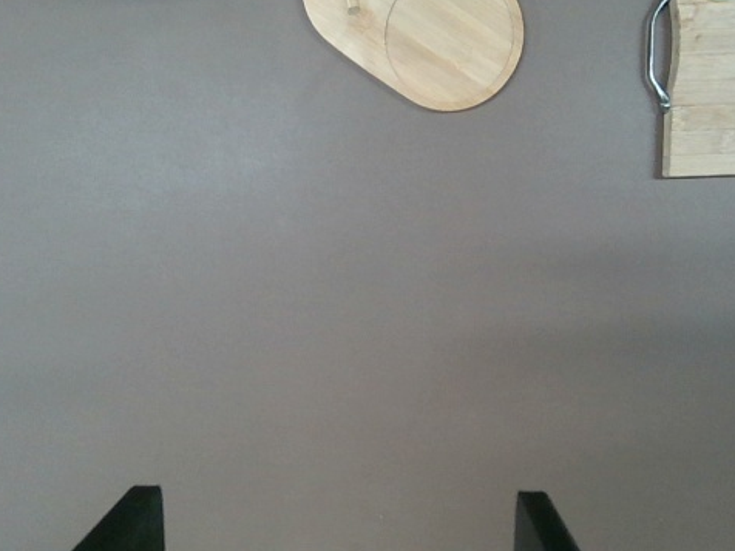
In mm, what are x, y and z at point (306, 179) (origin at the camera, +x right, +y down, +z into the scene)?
(-60, -94, 594)

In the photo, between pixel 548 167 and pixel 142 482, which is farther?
pixel 142 482

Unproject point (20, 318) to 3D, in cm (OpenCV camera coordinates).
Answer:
(-36.1, 4.5, 62.5)

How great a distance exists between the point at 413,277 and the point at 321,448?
206 millimetres

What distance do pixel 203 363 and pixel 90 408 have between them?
5.27 inches

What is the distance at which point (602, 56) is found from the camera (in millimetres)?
567

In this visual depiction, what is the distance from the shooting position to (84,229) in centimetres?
61.0

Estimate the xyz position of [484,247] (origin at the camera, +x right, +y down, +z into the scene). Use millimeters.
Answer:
(116, -27, 595)

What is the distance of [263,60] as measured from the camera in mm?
583

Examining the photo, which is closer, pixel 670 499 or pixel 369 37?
pixel 369 37

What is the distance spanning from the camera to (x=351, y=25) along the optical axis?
565mm

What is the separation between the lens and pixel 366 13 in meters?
0.563

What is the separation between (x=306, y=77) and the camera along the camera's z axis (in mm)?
583

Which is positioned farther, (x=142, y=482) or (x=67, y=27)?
(x=142, y=482)

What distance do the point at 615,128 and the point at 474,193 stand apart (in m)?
0.147

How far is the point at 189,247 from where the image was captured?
608 mm

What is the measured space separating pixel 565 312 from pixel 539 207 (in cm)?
10.9

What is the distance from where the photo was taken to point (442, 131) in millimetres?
583

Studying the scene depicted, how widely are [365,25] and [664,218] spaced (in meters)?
0.344

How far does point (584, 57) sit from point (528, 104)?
0.066 meters

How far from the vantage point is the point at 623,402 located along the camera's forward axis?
1.993 feet
